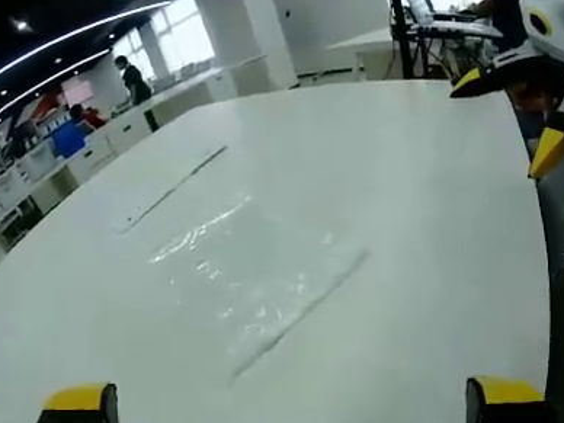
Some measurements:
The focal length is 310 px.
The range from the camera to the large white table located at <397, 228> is 0.3 meters.
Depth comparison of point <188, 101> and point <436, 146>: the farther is point <188, 101>.
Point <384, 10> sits 3.2 meters from the camera.
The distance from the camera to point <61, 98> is 4.6 meters.
